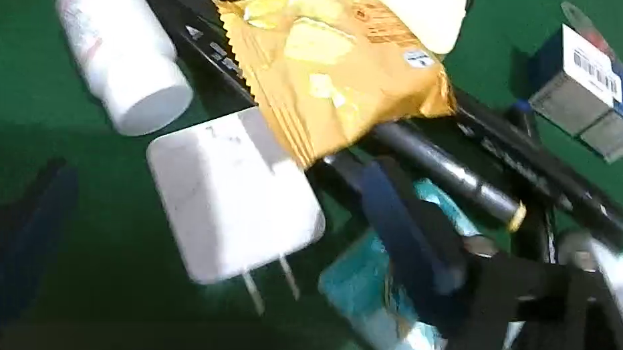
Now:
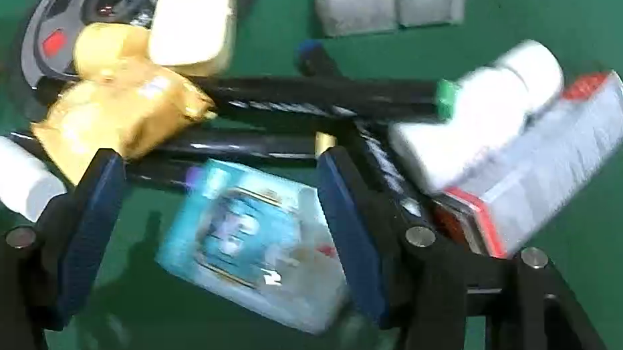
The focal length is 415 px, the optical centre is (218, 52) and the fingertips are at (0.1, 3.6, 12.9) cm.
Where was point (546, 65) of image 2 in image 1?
out of view
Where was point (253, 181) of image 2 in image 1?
[464, 225]
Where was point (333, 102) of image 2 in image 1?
[565, 189]
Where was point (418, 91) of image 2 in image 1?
out of view
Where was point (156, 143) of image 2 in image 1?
[382, 122]
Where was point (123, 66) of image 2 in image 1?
[372, 6]
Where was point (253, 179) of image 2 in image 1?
[463, 222]
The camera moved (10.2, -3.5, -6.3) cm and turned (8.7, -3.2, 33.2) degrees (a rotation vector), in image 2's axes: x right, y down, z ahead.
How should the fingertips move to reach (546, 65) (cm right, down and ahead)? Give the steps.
Same point in image 1: out of view, so can't triangulate
Depth by eye ≈ 13.8 cm
Right of the camera ≈ 14.2 cm
Down from the camera ≈ 0.6 cm
From the fingertips = (right, down, depth) − fingertips = (14.2, 0.6, 13.8) − (0.1, 3.6, 12.9) = (14.1, -3.0, 0.9) cm
If I closed now, would that point be between the fingertips? no
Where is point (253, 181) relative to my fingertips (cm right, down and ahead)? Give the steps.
Same point in image 1: (464, 225)
Lens distortion: too large to triangulate
Depth by eye ≈ 16.7 cm
Right of the camera ≈ 1.5 cm
Down from the camera ≈ 5.4 cm
From the fingertips = (right, down, depth) − fingertips = (1.5, 5.4, 16.7) − (0.1, 3.6, 12.9) = (1.4, 1.8, 3.8) cm
If I closed now, would that point be between the fingertips? no
